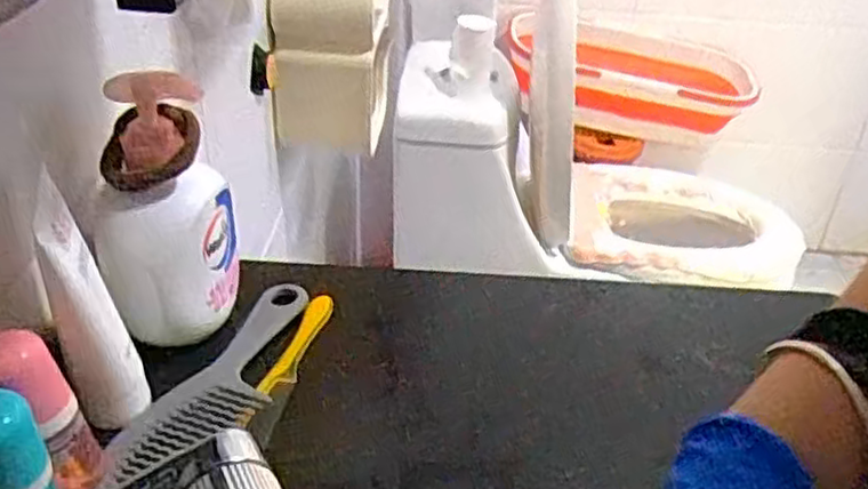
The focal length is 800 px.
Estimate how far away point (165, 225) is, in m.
0.45
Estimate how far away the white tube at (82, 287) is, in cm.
42.6
